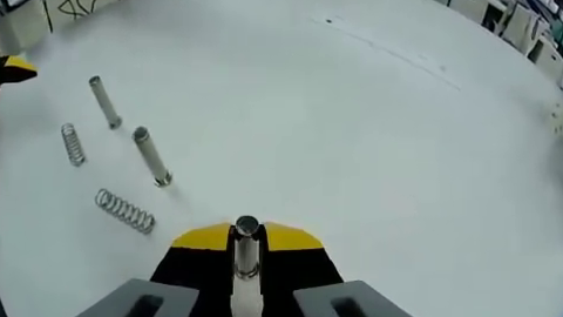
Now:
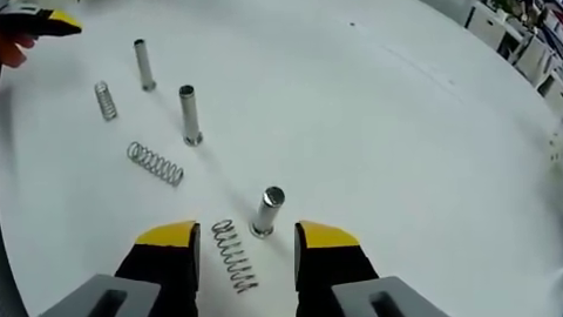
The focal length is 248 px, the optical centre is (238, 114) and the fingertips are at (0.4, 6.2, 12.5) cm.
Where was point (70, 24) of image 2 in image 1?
[26, 68]
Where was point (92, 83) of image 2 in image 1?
[59, 126]
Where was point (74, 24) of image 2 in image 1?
[29, 68]
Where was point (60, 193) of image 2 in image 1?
[40, 246]
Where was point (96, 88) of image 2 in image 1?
[63, 131]
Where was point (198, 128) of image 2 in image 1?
[164, 168]
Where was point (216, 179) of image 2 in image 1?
[189, 217]
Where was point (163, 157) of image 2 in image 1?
[132, 204]
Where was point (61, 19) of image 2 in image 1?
[16, 65]
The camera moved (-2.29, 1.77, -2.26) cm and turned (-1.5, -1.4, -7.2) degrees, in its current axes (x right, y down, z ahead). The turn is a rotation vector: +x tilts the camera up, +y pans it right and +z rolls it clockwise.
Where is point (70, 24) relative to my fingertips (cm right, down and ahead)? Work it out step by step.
Same point in image 1: (26, 68)
Lens distortion: too large to triangulate
Depth by eye ≈ 21.0 cm
Right of the camera ≈ -18.0 cm
Down from the camera ≈ -9.8 cm
Offset = (right, down, depth) - fingertips = (-18.0, -9.8, 21.0) - (0.4, 6.2, 12.5) = (-18.4, -16.0, 8.5) cm
Between the fingers? no
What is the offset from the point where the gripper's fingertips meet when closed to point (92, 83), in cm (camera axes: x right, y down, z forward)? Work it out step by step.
Same point in image 1: (59, 126)
Lens distortion: too large to triangulate
Depth by eye ≈ 26.6 cm
Right of the camera ≈ -18.0 cm
Down from the camera ≈ -3.8 cm
Offset = (right, down, depth) - fingertips = (-18.0, -3.8, 26.6) - (0.4, 6.2, 12.5) = (-18.4, -10.0, 14.1) cm
Between the fingers? no
